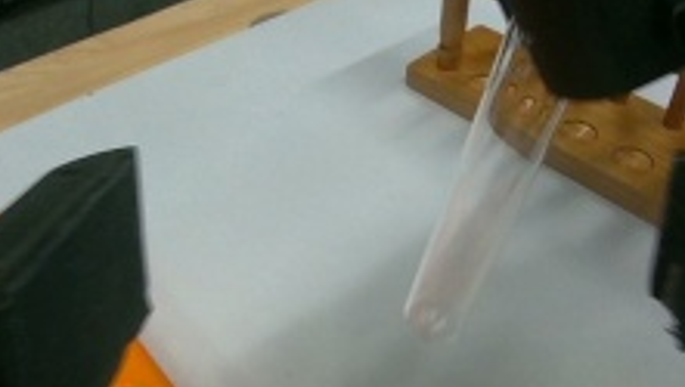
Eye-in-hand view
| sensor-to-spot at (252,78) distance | 41 cm |
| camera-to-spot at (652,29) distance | 10 cm |
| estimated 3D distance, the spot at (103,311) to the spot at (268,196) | 25 cm |
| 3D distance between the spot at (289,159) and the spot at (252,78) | 8 cm |
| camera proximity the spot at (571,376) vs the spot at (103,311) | The spot at (103,311) |
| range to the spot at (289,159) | 35 cm |
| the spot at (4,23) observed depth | 171 cm |
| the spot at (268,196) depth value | 33 cm |
